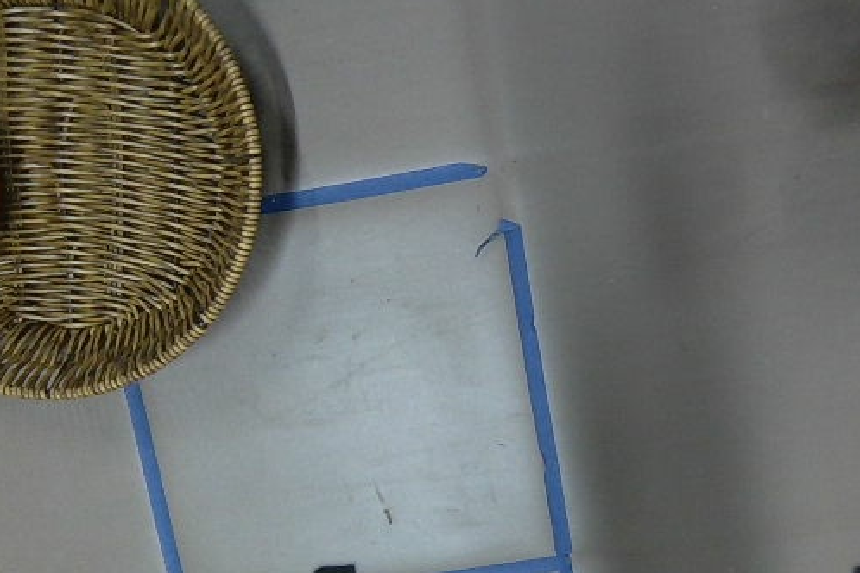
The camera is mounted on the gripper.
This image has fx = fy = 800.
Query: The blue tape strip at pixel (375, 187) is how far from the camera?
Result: 0.452 m
